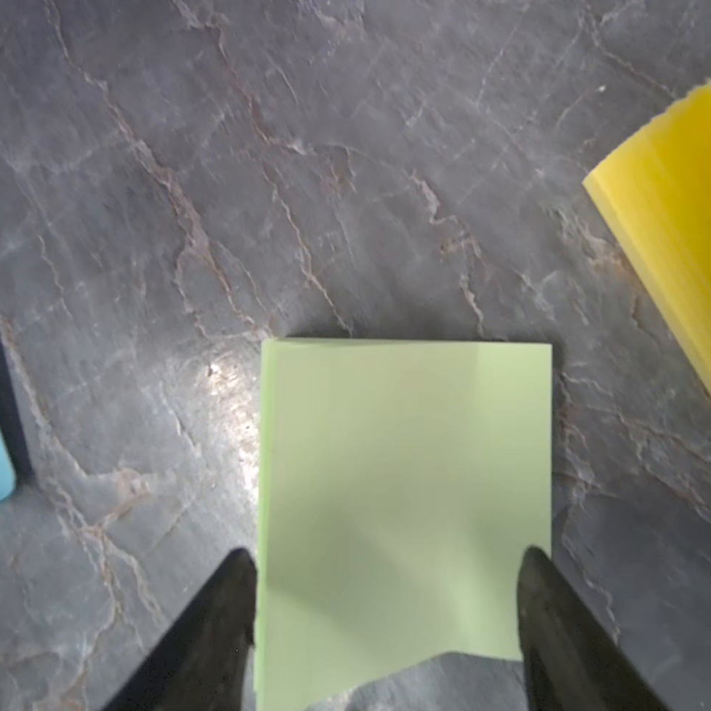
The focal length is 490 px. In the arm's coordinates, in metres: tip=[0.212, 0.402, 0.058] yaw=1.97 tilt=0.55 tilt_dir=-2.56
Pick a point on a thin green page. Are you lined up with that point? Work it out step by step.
Thin green page: at (355, 549)
Spot straight below the gripper: (395, 529)
Error right in the image ≈ -0.009 m
Error up in the image ≈ -0.004 m
Image right, in the arm's axes = (cos(yaw), sin(yaw)) = (cos(1.97), sin(1.97)) = (-0.389, 0.921)
Image up, in the arm's axes = (-sin(yaw), cos(yaw)) = (-0.921, -0.389)
Move = error right × image right + error up × image up = -0.009 × (-0.389, 0.921) + (-0.004) × (-0.921, -0.389) = (0.007, -0.007) m
Target = tip + move = (0.212, 0.402) + (0.007, -0.007) = (0.219, 0.395) m
Distance to move = √(0.007² + (-0.007)²) = 0.010 m
Lined up (within 0.02 m)? 0.010 < 0.02, so yes
